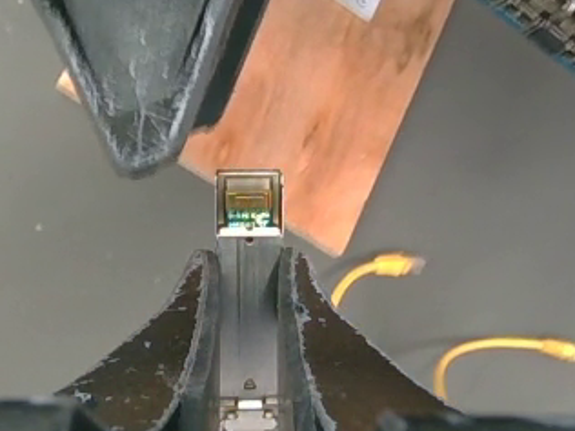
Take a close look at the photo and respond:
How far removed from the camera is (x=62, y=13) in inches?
4.60

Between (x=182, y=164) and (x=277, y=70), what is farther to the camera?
(x=277, y=70)

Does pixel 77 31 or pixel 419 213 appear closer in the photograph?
pixel 77 31

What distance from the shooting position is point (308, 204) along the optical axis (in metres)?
0.49

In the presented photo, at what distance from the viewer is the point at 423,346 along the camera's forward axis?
1.718 feet

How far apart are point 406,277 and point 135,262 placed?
0.650 ft

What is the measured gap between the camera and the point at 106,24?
0.12 m

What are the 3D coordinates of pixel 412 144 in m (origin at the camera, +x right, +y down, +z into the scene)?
(0.095, -0.055, 0.546)

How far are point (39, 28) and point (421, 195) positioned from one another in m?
0.30

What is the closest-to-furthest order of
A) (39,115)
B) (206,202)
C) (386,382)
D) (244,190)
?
1. (386,382)
2. (244,190)
3. (39,115)
4. (206,202)

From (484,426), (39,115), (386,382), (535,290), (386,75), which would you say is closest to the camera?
(484,426)

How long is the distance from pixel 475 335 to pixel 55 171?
0.33 metres

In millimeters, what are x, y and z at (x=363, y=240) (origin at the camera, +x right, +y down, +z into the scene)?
(54, 18, 517)

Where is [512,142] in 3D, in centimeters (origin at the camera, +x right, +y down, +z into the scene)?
(18.5, -6.1, 58.8)

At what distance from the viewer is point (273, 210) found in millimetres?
148

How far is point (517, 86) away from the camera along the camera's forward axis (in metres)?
0.60

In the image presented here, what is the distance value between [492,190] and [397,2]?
0.546ft

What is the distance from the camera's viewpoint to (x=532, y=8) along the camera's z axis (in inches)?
9.36

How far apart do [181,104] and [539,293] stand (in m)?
0.51

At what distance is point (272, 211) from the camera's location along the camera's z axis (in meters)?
0.15

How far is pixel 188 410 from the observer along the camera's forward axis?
73mm

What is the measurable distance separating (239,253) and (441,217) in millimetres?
429

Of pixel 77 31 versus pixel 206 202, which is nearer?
pixel 77 31
